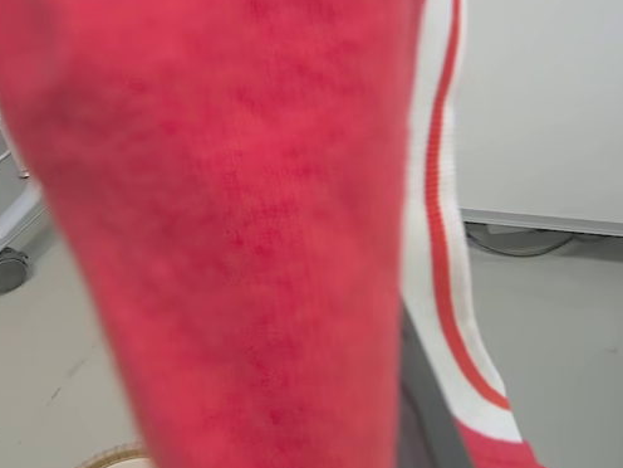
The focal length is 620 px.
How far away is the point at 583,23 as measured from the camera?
1.910 ft

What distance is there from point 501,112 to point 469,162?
0.250 ft

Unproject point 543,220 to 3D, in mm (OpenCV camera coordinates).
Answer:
(289, -17, 753)

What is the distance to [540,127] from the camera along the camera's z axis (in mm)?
670

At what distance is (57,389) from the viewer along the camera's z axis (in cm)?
74.3

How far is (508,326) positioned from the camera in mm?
726

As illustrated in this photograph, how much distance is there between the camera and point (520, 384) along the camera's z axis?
664 millimetres

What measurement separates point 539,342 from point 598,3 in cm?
37.4

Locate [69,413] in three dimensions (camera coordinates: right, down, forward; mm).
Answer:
(-275, 203, 715)

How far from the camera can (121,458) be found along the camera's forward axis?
0.480 meters

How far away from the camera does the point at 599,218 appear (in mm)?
726

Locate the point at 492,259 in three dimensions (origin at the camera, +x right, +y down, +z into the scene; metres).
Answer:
(0.243, 0.034, 0.813)

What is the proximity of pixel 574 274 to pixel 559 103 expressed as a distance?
0.792 ft

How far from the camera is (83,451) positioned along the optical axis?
0.673m

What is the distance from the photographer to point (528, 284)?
770 mm
